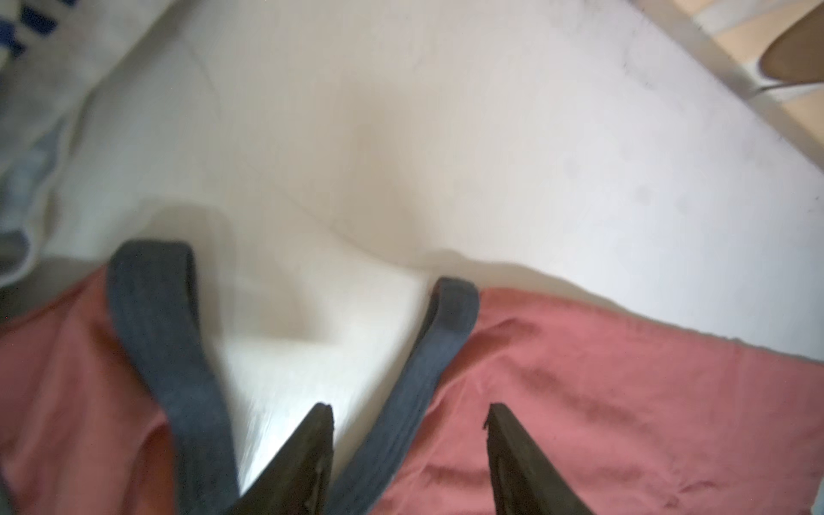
remaining TCP advance to the red cloth at [674, 421]? -> 2.6 inches in the pointing direction.
Teleop check: in the wrist view, should I jog up or down to line up with the dark trim strap at [367, 474], and how far? -> Offset is 1.7 inches down.
How far left or right of the fingertips is the dark trim strap at [367, 474]? -> 0.7 inches to the left to line up with the dark trim strap at [367, 474].
How far in front of the tool tip does the dark trim strap at [367, 474] sit along the gripper's pointing direction, ignoring sideways offset? -> 0.3 inches more.
In the photo, does the red cloth at [674, 421] appear to the left of the hand? Return a boolean. -> False
